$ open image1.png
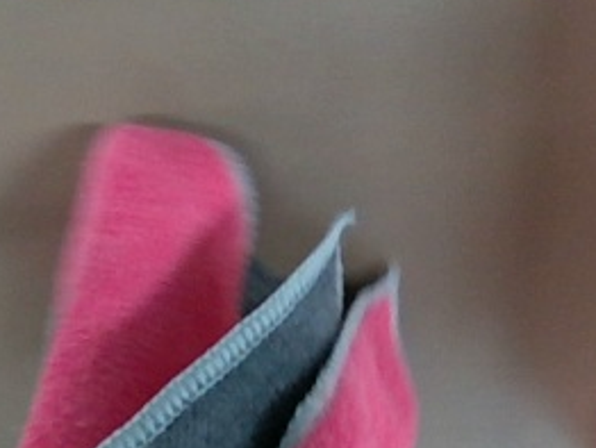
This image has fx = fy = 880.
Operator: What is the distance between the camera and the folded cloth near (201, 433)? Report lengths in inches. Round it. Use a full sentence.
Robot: Seen from the camera, the folded cloth near (201, 433) lies at a depth of 7 in.
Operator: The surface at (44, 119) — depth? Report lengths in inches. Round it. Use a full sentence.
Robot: Measured from the camera, the surface at (44, 119) is 9 in away.
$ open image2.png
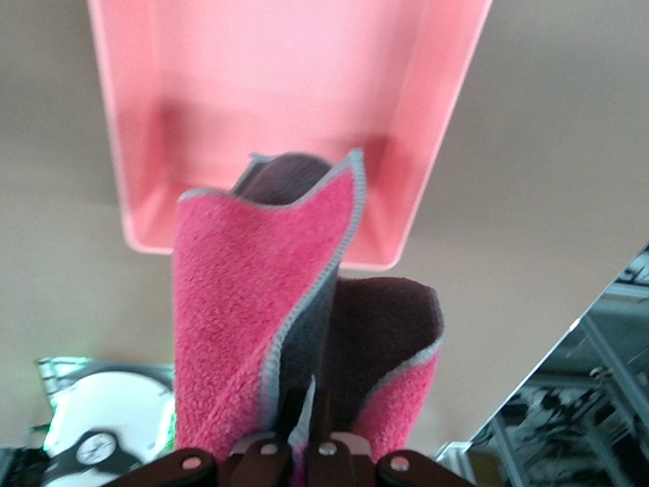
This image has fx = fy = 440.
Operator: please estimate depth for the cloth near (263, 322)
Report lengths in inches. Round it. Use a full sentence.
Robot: The range from the camera to the cloth near (263, 322) is 6 in.
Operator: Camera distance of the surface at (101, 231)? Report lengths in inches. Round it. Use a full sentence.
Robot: The image puts the surface at (101, 231) at a depth of 19 in.
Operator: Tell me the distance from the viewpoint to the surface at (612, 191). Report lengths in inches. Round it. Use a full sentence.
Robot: The distance between the camera and the surface at (612, 191) comes out to 20 in.
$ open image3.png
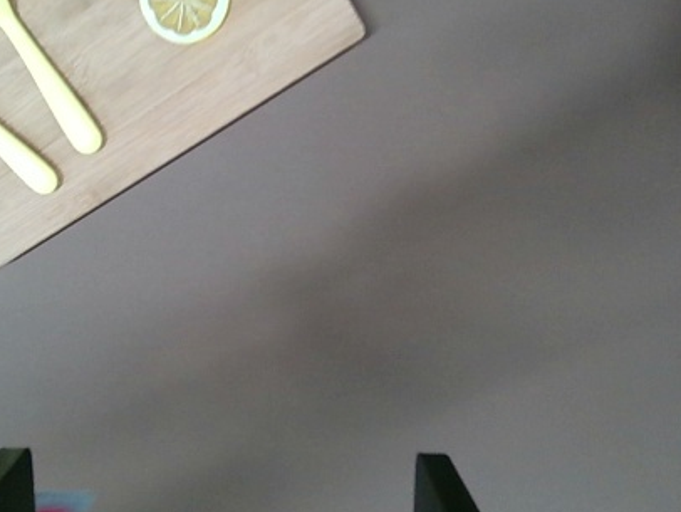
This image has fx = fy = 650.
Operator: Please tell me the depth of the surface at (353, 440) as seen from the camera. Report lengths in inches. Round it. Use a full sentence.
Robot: From where the picture was taken, the surface at (353, 440) is about 20 in away.
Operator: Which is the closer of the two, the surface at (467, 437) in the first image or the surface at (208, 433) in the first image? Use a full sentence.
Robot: Depth-wise, of the surface at (467, 437) in the first image and the surface at (208, 433) in the first image, the nearer is the surface at (208, 433) in the first image.
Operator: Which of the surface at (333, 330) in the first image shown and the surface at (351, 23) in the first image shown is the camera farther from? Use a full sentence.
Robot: Between the surface at (333, 330) in the first image shown and the surface at (351, 23) in the first image shown, the object deeper in the scene is the surface at (351, 23) in the first image shown.
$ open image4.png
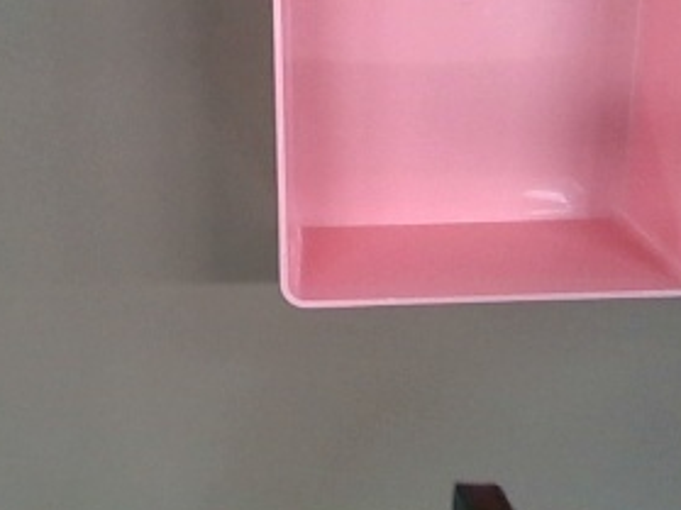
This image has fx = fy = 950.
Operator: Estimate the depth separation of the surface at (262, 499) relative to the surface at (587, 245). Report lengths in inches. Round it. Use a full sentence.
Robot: The depth gap between the surface at (587, 245) and the farther surface at (262, 499) is 4 in.
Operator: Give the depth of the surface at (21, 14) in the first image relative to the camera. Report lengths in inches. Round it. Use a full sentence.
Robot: The image puts the surface at (21, 14) in the first image at a depth of 9 in.
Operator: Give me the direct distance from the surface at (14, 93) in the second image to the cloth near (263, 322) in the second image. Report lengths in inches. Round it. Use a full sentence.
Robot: The straight-line distance between the surface at (14, 93) in the second image and the cloth near (263, 322) in the second image is 15 in.
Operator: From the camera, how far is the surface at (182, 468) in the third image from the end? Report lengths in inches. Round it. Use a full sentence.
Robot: Relative to the camera, the surface at (182, 468) in the third image from the end sits at a depth of 4 in.
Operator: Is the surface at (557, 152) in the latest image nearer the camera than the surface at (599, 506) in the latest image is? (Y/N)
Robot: Y
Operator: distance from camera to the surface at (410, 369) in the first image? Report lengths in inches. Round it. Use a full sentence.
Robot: The surface at (410, 369) in the first image has a depth from the camera of 13 in.
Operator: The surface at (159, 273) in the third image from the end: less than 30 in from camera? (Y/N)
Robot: Y
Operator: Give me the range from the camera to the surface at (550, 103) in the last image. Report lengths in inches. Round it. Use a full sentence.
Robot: The surface at (550, 103) in the last image sits 24 in from the camera.
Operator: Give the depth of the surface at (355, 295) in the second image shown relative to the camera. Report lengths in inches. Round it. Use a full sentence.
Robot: The distance from the camera to the surface at (355, 295) in the second image shown is 8 in.
